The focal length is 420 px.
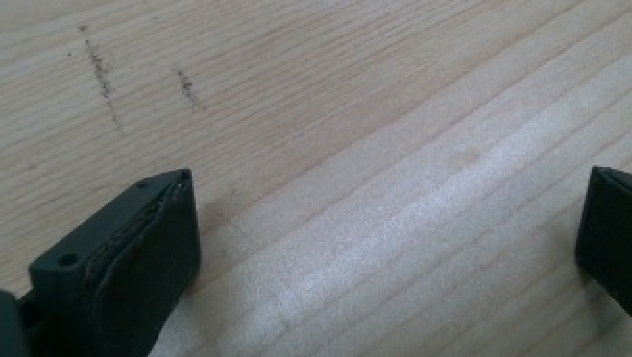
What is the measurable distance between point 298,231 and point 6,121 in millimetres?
89

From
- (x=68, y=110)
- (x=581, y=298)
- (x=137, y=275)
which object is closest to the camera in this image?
(x=137, y=275)

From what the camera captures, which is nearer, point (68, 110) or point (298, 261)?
point (298, 261)

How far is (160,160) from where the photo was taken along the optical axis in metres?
0.112

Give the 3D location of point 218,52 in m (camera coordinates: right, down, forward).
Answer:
(-0.029, -0.037, 0.124)

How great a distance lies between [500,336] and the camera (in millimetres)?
89

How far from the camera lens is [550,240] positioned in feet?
0.314

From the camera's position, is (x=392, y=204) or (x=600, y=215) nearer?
(x=600, y=215)

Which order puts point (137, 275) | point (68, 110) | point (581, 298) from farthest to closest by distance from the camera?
point (68, 110) > point (581, 298) > point (137, 275)

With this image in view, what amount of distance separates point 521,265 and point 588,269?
0.015 metres

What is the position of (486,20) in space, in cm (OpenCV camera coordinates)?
(5.2, -4.8, 12.1)

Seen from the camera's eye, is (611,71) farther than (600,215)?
Yes

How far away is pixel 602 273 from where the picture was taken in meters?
0.083

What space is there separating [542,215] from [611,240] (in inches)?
0.89

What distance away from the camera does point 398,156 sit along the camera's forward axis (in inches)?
4.20

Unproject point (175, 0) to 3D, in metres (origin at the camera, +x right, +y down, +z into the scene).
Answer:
(-0.044, -0.057, 0.133)

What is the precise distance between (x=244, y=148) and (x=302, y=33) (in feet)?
0.133

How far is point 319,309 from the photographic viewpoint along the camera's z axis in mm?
95

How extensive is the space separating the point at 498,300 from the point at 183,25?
11.7 cm

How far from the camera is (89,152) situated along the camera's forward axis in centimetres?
11.5

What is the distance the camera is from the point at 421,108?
0.111m

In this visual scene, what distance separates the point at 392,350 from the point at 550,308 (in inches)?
1.44

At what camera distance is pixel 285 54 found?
0.122 m
